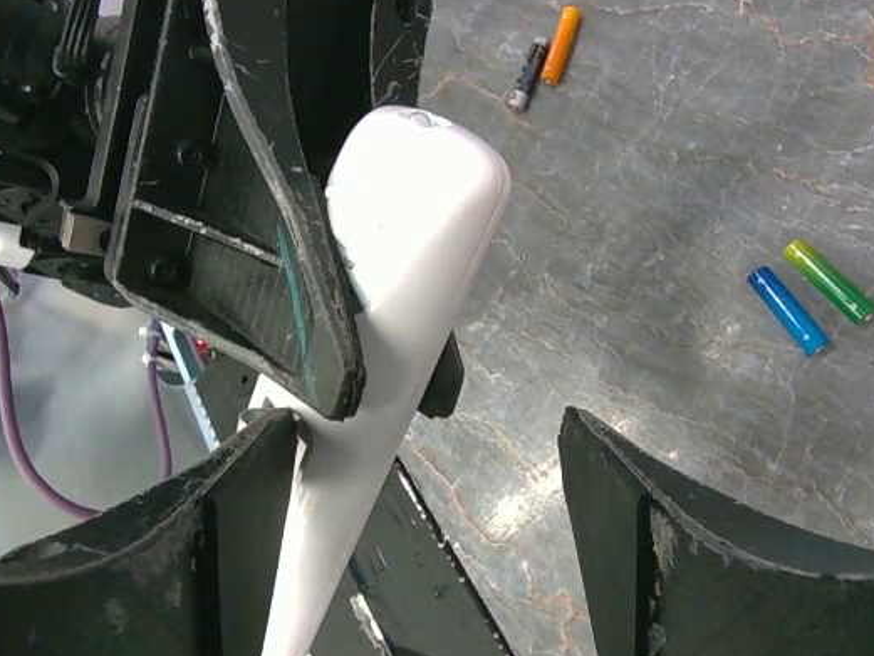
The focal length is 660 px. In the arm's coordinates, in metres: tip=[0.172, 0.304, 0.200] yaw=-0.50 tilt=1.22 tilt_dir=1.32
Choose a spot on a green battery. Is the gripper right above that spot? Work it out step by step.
Green battery: pixel (858, 306)
Spot straight below the gripper: (424, 421)
Error right in the picture ≈ 0.090 m
Error up in the picture ≈ 0.059 m
Picture right, in the arm's axes = (cos(yaw), sin(yaw)) = (cos(-0.50), sin(-0.50)) = (0.878, -0.479)
Picture up, in the arm's axes = (-sin(yaw), cos(yaw)) = (0.479, 0.878)
Move = error right · picture right + error up · picture up = 0.090 · (0.878, -0.479) + 0.059 · (0.479, 0.878) = (0.107, 0.009) m
Goal = tip + move = (0.172, 0.304) + (0.107, 0.009) = (0.279, 0.313) m
Length of the move = √(0.107² + 0.009²) = 0.107 m
Lined up (within 0.02 m)? 0.107 ≥ 0.02, so no
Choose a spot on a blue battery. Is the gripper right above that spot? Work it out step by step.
Blue battery: pixel (764, 281)
Spot straight below the gripper: (424, 421)
Error right in the picture ≈ 0.057 m
Error up in the picture ≈ 0.077 m
Picture right, in the arm's axes = (cos(yaw), sin(yaw)) = (cos(-0.50), sin(-0.50)) = (0.878, -0.479)
Picture up, in the arm's axes = (-sin(yaw), cos(yaw)) = (0.479, 0.878)
Move = error right · picture right + error up · picture up = 0.057 · (0.878, -0.479) + 0.077 · (0.479, 0.878) = (0.087, 0.040) m
Goal = tip + move = (0.172, 0.304) + (0.087, 0.040) = (0.259, 0.344) m
Length of the move = √(0.087² + 0.040²) = 0.096 m
Lined up (within 0.02 m)? 0.096 ≥ 0.02, so no
